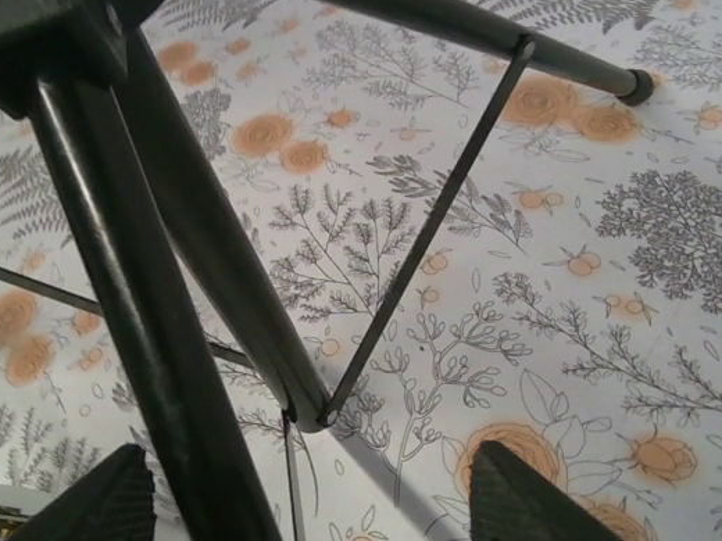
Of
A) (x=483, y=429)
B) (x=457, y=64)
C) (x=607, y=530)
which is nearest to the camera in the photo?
(x=607, y=530)

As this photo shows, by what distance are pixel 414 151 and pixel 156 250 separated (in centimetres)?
28.7

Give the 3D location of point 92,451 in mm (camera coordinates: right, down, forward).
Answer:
(-130, 87, 276)

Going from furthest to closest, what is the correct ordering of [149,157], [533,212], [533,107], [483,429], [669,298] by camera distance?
[533,107] → [533,212] → [669,298] → [483,429] → [149,157]

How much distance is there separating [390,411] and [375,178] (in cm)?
14.4

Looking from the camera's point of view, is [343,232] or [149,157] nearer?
[149,157]

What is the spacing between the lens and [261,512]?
89mm

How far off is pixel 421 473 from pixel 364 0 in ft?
0.59

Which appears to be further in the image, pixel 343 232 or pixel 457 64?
pixel 457 64

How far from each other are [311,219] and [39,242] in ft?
0.61

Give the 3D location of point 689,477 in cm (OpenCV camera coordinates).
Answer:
(11.9, 7.6, 22.9)

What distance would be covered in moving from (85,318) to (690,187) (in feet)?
1.07

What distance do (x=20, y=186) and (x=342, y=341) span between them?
11.21 inches

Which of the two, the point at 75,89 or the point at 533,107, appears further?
the point at 533,107

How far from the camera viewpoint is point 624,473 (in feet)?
0.77

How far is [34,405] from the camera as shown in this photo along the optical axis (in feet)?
0.98

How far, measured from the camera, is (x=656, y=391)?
0.25 metres

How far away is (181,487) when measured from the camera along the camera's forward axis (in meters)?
0.09

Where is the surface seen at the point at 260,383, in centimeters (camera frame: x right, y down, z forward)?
(-4.9, 5.4, 28.3)

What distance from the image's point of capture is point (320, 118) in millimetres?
391

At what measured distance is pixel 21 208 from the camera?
396 mm

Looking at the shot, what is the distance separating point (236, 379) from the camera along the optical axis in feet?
0.94

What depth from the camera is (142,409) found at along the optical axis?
0.280 feet
